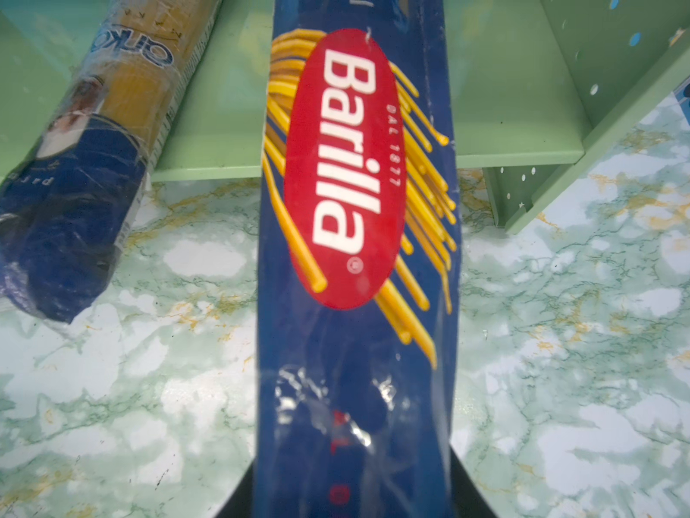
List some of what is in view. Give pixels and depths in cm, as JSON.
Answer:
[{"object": "blue-ended bag", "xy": [61, 215], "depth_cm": 13.5}, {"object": "dark blue Barilla box", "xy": [354, 202], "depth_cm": 7.4}]

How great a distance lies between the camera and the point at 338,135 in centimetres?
7.9

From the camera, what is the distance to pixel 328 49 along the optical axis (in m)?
0.086

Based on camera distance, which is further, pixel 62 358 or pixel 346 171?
pixel 62 358

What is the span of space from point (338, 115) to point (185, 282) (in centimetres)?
27.1

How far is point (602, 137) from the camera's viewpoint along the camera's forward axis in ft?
0.537

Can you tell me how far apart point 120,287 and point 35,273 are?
0.193 m

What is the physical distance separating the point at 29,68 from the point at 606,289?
1.698 ft

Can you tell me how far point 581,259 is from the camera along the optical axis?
0.926 ft

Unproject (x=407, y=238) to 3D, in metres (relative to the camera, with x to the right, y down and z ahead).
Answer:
(0.016, -0.005, 0.074)

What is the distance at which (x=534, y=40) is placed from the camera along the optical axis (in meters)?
0.211

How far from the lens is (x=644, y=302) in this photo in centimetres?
26.6

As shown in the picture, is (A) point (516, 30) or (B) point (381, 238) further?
(A) point (516, 30)

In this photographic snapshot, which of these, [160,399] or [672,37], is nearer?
[672,37]

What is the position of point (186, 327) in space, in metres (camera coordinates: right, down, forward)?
(-0.150, 0.061, 0.278)

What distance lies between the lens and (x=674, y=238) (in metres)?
0.285

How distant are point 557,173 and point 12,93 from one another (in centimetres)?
39.8

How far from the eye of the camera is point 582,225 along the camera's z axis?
294mm
